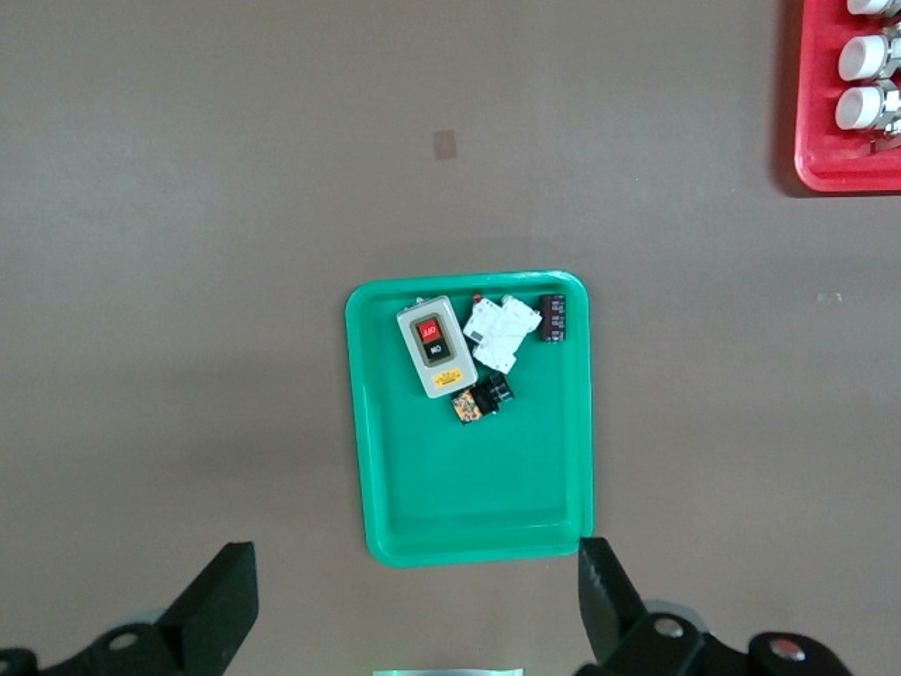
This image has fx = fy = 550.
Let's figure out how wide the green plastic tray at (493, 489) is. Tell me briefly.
The green plastic tray at (493, 489) measures 26.4 cm across.

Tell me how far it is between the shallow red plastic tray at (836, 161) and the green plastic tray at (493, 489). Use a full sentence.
In the real scene, the shallow red plastic tray at (836, 161) and the green plastic tray at (493, 489) are separated by 53.6 cm, point to point.

